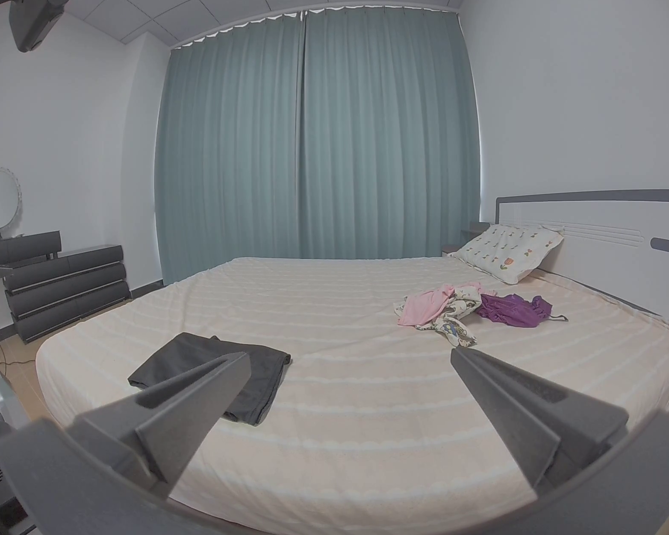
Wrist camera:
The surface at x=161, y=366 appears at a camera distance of 16 inches.
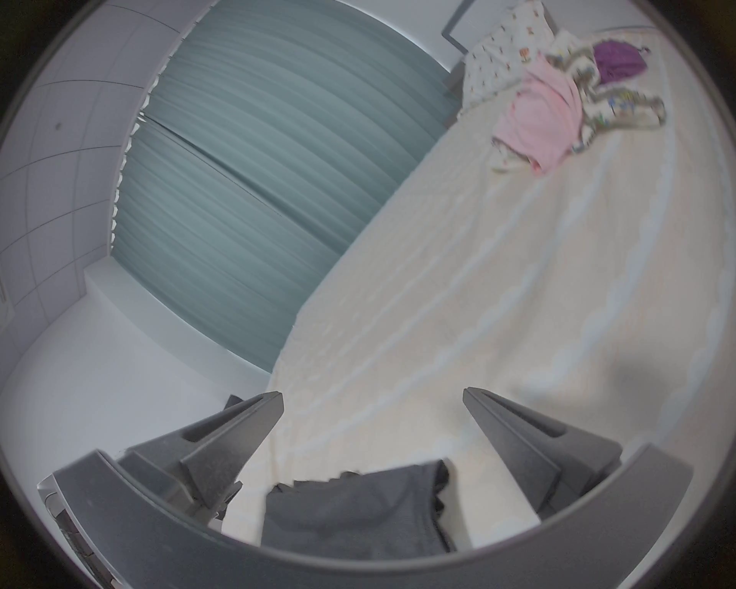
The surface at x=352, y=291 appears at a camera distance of 23 inches.
